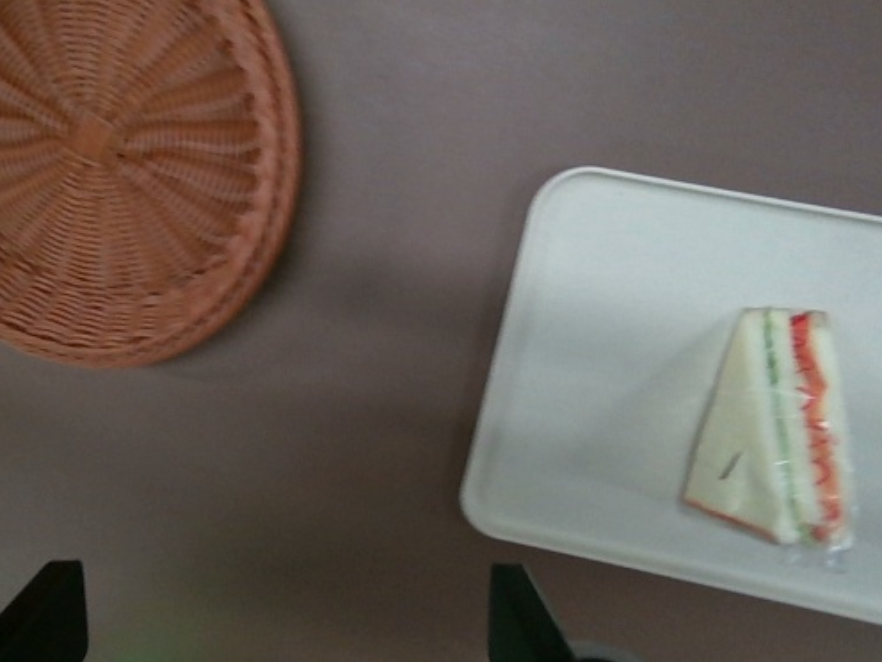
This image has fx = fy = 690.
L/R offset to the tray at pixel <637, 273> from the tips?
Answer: right 200mm
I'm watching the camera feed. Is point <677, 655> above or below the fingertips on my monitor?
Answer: below
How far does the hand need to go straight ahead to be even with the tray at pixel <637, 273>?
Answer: around 286mm
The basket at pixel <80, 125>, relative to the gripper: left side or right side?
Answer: left
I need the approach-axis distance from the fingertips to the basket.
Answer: around 325mm
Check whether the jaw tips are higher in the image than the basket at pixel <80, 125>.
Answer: no
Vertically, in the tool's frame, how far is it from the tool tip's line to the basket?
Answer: up 150mm
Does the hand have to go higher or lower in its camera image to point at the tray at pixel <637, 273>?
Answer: up
